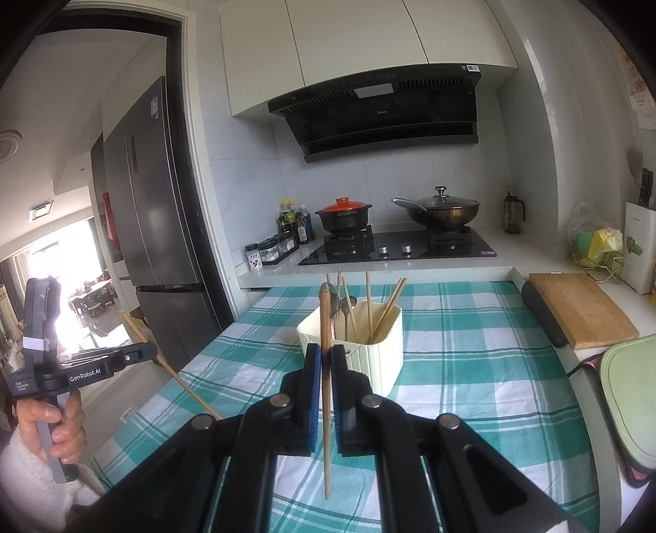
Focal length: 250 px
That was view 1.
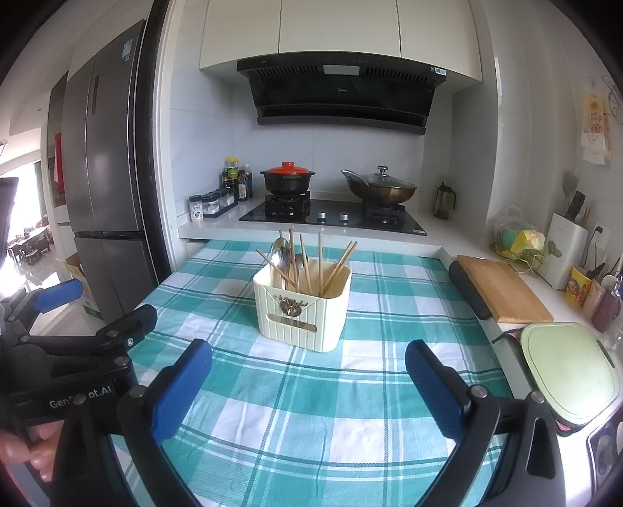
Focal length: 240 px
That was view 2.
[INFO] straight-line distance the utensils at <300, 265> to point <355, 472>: 39 cm
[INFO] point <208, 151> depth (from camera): 102 cm
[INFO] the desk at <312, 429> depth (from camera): 29 cm
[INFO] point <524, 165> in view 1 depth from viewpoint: 74 cm
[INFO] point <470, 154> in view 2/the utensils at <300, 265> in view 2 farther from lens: point <470, 154> in view 2
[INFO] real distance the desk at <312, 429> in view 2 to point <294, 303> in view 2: 20 cm
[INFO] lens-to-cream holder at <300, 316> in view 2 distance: 40 cm
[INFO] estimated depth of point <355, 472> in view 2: 23 cm
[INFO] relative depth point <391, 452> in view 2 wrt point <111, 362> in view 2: 17 cm
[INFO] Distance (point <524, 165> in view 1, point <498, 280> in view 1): 61 cm
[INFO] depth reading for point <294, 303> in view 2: 39 cm
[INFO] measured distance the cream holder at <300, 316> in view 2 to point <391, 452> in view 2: 27 cm
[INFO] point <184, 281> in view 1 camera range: 108 cm
